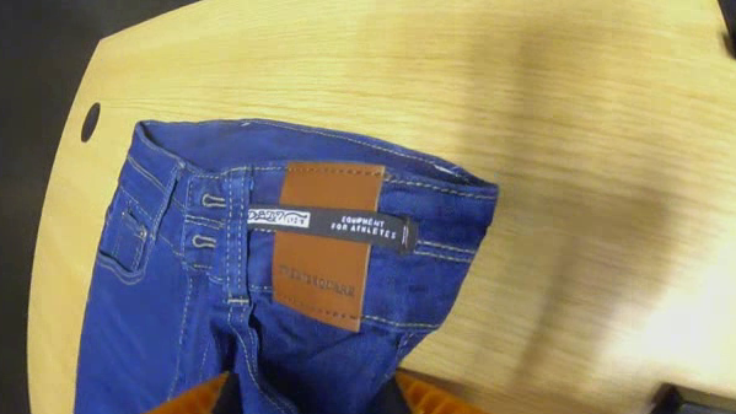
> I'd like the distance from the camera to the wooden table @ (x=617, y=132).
12.6 centimetres
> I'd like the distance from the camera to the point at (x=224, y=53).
27.0 centimetres
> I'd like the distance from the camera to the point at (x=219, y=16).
29.0 centimetres
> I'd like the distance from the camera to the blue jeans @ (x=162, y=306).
21.7 centimetres
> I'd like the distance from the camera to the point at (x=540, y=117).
14.4 centimetres
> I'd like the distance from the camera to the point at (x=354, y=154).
18.0 centimetres
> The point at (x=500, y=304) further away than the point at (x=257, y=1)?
no
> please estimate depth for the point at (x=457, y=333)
14.4 centimetres
